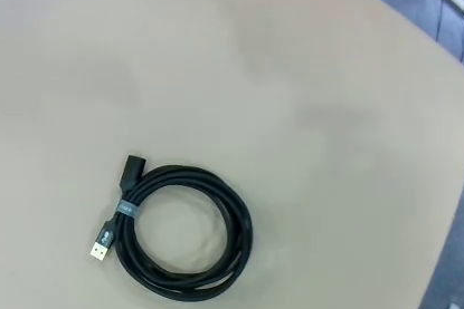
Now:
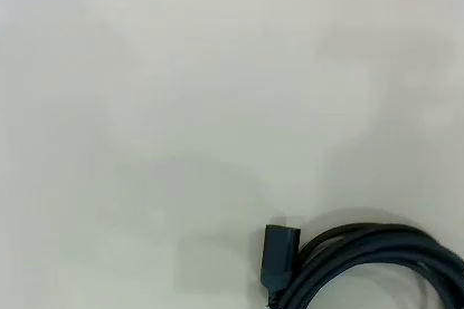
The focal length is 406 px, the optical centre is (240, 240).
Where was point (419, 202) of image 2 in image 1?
[220, 162]
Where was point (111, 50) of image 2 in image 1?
[72, 48]
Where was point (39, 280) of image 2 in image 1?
out of view
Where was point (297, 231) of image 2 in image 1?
[145, 160]
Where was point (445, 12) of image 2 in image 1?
[266, 60]
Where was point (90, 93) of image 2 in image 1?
[54, 68]
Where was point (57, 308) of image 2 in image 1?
[1, 184]
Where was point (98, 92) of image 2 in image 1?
[59, 69]
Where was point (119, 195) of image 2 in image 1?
[55, 126]
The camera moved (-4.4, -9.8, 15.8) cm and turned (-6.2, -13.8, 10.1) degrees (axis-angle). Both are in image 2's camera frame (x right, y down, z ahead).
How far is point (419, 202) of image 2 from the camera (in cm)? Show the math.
Match in image 1: (220, 162)
Lens distortion: too large to triangulate
Estimated depth ≈ 20.8 cm
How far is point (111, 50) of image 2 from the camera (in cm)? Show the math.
Match in image 1: (72, 48)
Lens distortion: too large to triangulate
Estimated depth ≈ 19.9 cm
